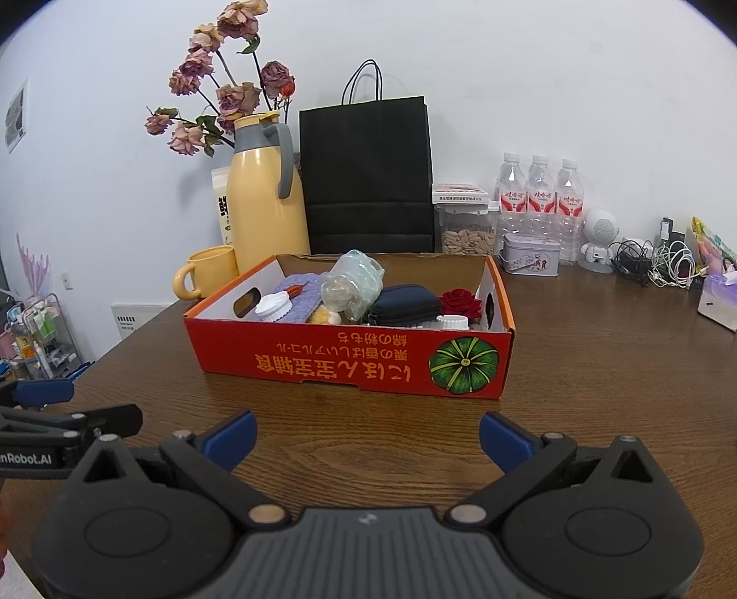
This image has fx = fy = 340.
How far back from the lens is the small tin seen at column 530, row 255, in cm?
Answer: approx. 55.9 centimetres
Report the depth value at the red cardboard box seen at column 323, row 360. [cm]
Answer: approx. 30.8 centimetres
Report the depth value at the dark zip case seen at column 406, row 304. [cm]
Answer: approx. 32.0 centimetres
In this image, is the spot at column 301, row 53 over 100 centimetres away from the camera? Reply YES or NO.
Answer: NO
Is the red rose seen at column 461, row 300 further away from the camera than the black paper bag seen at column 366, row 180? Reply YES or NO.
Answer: NO
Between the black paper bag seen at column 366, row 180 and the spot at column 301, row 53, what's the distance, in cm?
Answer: approx. 37.9 centimetres
